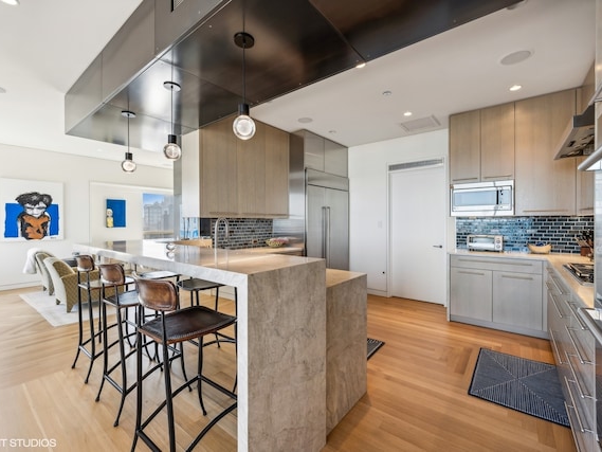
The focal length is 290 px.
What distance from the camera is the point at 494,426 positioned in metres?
1.87

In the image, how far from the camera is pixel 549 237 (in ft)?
11.5

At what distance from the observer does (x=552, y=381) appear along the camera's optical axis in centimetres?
234

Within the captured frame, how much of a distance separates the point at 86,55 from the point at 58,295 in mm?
3539

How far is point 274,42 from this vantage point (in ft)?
6.46

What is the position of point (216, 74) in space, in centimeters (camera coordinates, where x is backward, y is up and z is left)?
(-240, 125, 69)

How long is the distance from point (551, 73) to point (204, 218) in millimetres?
4565

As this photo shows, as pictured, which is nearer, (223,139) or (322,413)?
(322,413)

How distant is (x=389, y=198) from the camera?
200 inches

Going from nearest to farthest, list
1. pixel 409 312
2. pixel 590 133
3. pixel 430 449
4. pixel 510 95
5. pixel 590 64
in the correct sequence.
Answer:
pixel 430 449 → pixel 590 133 → pixel 590 64 → pixel 510 95 → pixel 409 312

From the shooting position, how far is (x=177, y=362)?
9.22 feet

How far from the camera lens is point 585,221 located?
328cm

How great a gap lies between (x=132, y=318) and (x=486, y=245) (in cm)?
508

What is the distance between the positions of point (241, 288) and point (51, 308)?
4.95 metres

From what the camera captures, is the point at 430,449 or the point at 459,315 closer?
the point at 430,449

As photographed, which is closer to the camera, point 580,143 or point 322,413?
point 322,413

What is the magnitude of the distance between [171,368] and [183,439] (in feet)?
3.18

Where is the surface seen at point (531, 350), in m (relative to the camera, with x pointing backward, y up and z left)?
(-2.88, -1.27, -2.35)

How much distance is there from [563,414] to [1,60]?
216 inches

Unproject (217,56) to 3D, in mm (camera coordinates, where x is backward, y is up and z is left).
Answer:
(-2117, 1229, 604)

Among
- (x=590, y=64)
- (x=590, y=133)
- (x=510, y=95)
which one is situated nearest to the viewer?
(x=590, y=133)

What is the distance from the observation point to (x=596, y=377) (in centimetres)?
118

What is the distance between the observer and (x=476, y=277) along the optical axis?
3537 millimetres
